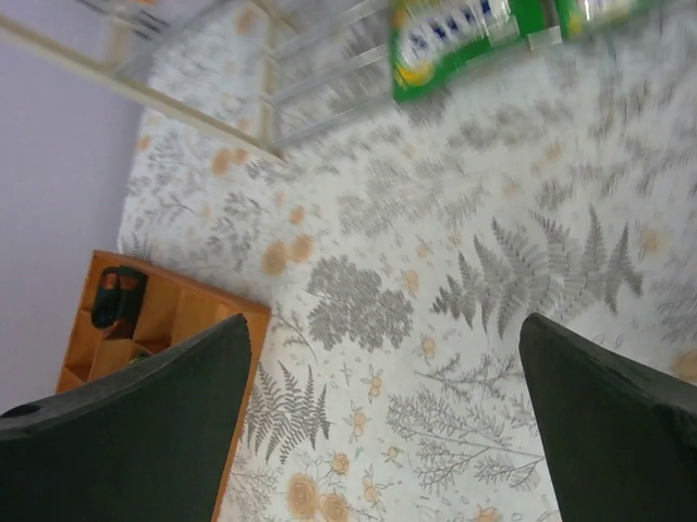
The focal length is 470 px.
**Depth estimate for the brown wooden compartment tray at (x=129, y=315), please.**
It's about 0.574 meters away.

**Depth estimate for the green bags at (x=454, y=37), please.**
It's about 0.364 meters away.

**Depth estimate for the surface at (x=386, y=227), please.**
It's about 0.429 meters away.

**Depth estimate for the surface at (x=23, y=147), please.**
It's about 0.711 meters away.

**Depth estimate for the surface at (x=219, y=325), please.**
It's about 0.132 meters away.

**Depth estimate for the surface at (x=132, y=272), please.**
It's about 0.586 meters away.

